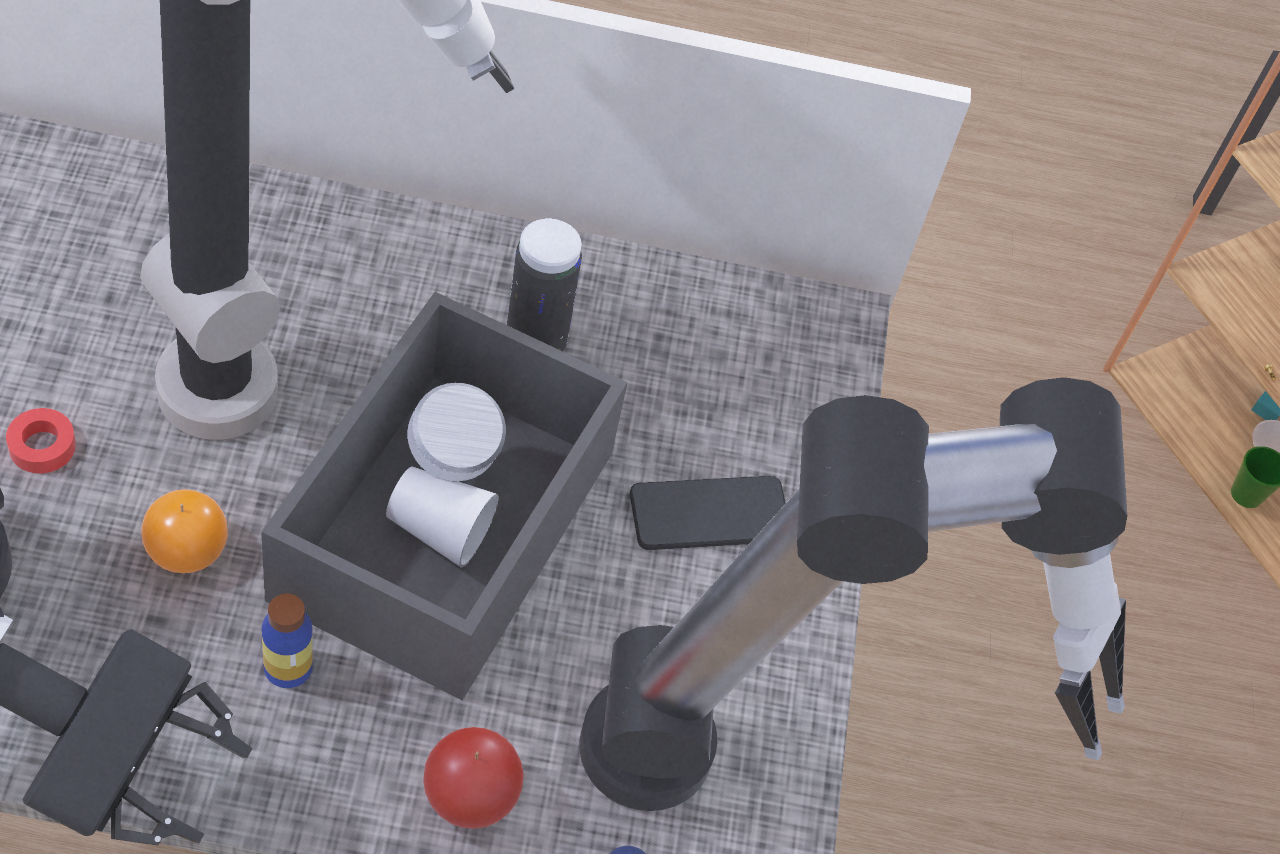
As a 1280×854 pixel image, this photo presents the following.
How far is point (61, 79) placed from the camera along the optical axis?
2.004 meters

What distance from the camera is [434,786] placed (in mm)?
1603

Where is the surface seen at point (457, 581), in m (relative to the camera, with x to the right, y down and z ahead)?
(-0.166, 0.140, 1.775)

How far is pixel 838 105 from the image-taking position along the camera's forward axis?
1.867 meters

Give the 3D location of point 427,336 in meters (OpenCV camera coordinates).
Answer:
(-0.197, -0.084, 1.811)

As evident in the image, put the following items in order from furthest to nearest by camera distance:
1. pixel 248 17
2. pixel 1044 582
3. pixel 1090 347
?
pixel 1090 347 → pixel 1044 582 → pixel 248 17

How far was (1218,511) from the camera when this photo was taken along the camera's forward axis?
2.865 meters

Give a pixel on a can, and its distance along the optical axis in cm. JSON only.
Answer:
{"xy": [456, 432], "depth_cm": 174.4}

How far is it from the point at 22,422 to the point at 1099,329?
5.867ft

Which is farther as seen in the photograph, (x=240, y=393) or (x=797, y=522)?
(x=240, y=393)

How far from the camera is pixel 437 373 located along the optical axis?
188.9 cm

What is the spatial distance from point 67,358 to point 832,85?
77.1 cm

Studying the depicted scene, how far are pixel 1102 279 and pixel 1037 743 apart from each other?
2.750 feet

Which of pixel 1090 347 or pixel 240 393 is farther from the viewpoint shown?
pixel 1090 347

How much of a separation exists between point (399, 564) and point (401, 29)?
1.692ft

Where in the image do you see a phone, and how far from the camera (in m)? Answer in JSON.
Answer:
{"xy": [704, 511], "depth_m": 1.847}

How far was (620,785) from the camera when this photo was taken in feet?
5.415

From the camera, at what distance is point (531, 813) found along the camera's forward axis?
1661 mm

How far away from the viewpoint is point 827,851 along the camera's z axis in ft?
5.505
